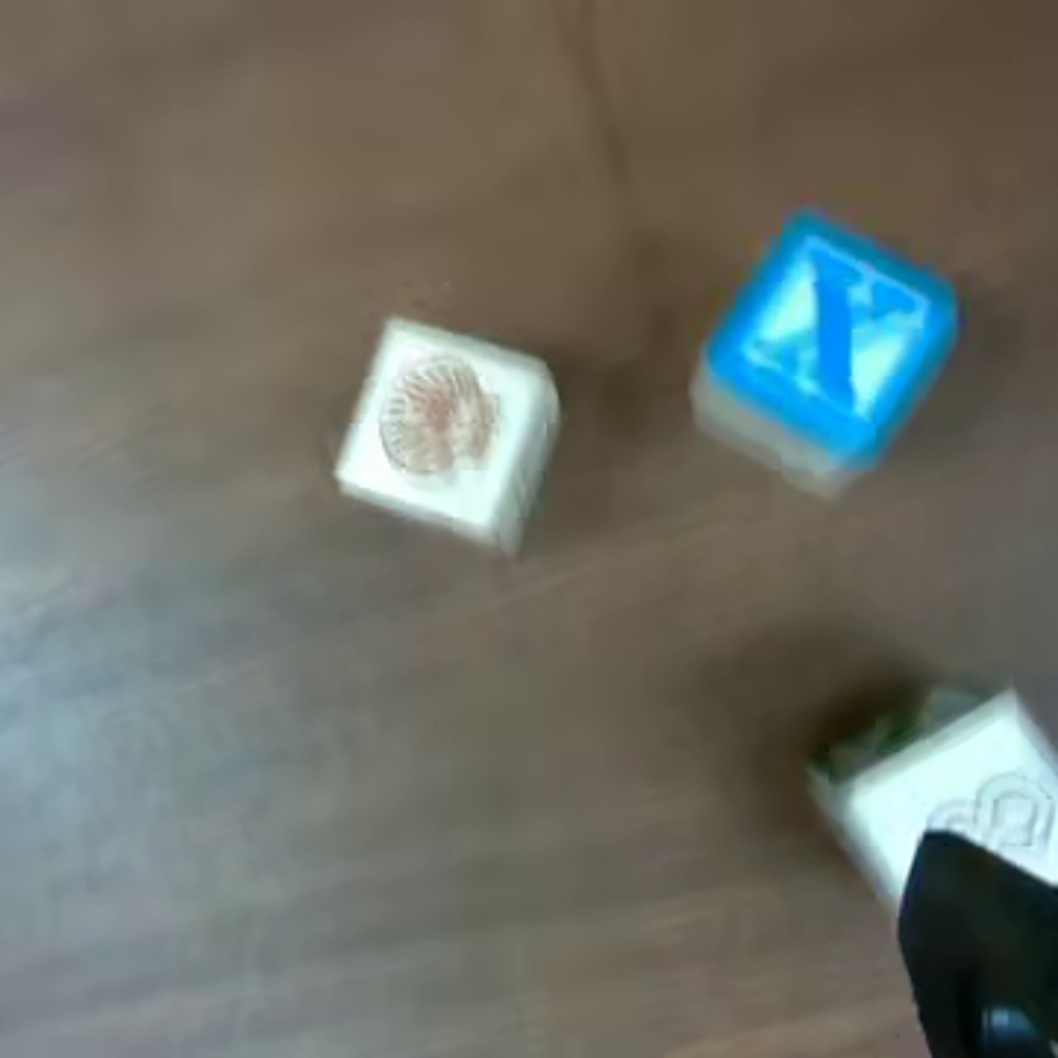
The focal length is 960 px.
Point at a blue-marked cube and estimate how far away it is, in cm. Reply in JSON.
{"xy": [836, 336], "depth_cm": 15.0}
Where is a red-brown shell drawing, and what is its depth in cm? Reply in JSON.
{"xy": [442, 409], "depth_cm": 16.2}
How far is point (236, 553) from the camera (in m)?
0.199
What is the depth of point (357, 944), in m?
0.187
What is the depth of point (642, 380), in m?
0.186
